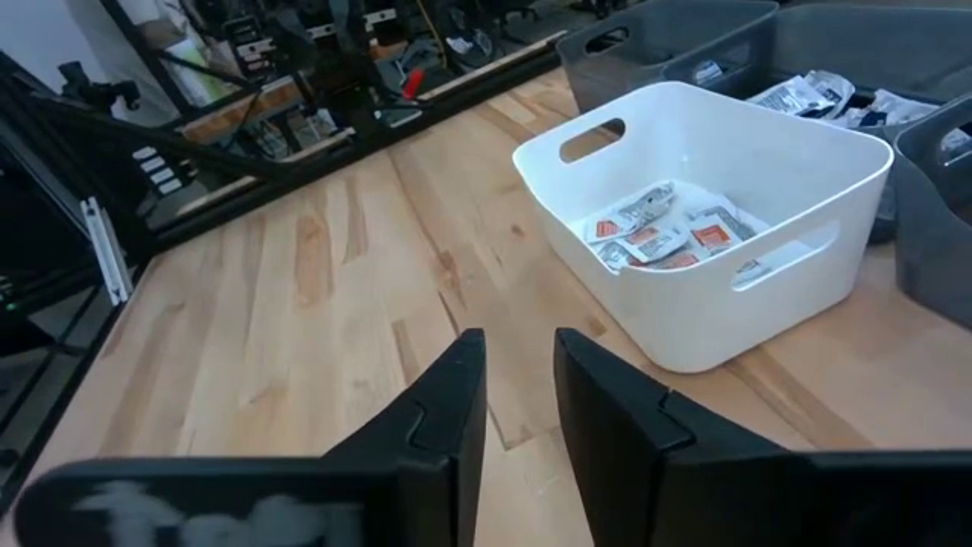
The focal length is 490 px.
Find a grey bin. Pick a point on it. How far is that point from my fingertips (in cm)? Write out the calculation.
Where the fingertips would meet: at (533, 357), depth ~ 10.9 cm
Grey bin: at (933, 252), depth ~ 22.5 cm
Ahead = object depth - fingertip depth = 22.5 - 10.9 = 11.6 cm
Right of the fingertips ~ 19.6 cm
Down from the fingertips ~ -2.8 cm
Straight-line distance = sqrt(ahead**2 + right**2 + down**2) = sqrt(11.6**2 + 19.6**2 + (-2.8)**2) = 22.9 cm
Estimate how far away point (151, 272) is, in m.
0.666
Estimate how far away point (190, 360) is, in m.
0.451
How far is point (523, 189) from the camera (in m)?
0.488
